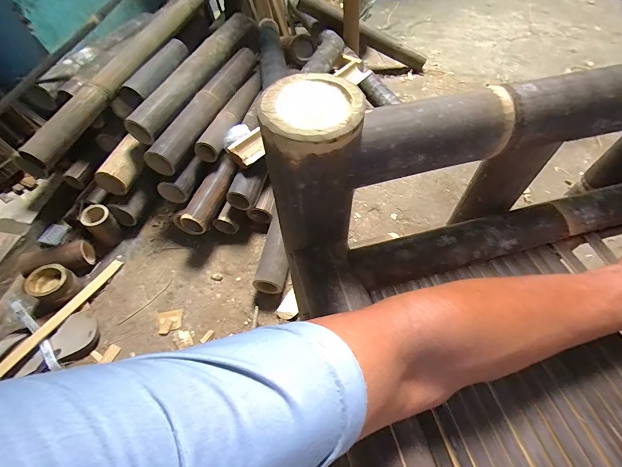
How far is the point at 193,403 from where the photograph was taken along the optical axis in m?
0.142

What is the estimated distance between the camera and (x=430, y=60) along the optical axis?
1.198 meters

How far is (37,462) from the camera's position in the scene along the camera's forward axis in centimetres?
10.4

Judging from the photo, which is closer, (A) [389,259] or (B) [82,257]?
(A) [389,259]

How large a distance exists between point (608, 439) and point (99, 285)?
80.5 cm

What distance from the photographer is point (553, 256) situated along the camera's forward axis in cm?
34.9

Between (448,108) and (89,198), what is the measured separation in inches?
29.59

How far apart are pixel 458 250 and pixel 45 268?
2.458 feet

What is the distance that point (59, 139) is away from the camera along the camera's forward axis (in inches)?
24.60

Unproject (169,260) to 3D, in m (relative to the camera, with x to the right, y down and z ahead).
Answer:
(-0.328, 0.062, 0.727)

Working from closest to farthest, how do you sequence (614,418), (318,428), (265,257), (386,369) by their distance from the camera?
(318,428), (386,369), (614,418), (265,257)

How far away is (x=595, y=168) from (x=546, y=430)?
1.357 ft

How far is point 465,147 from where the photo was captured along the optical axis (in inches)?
10.63

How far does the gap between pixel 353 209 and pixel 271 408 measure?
2.247 ft

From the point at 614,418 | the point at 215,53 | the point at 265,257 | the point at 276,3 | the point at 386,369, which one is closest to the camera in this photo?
the point at 386,369

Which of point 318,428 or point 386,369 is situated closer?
point 318,428

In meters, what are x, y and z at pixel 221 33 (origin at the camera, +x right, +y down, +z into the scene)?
(-0.242, -0.537, 0.846)

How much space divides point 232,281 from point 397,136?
0.548m

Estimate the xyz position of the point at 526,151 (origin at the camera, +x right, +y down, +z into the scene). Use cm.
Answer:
(20.9, -8.0, 30.5)

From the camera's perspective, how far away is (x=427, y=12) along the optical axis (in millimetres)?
1395

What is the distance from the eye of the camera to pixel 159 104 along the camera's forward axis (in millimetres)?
677

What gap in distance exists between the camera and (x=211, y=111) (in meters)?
0.755
